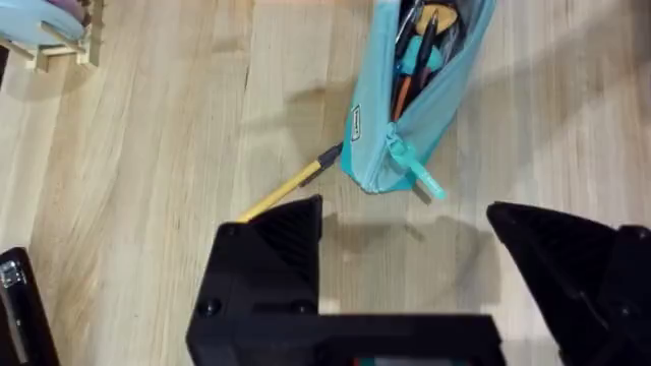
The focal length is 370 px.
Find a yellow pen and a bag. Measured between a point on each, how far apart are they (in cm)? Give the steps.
Yellow pen: pixel (290, 183), depth ≈ 38.0 cm
Bag: pixel (422, 97), depth ≈ 29.1 cm
Offset across the image ≈ 13.0 cm
Depth offset = 38.0 − 29.1 = 8.9 cm
Distance = √(offset across the image² + depth offset²) = √(13.0² + 8.9²) = 15.8 cm
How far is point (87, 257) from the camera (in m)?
0.402
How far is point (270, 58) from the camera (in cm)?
41.7
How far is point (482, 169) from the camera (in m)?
0.365
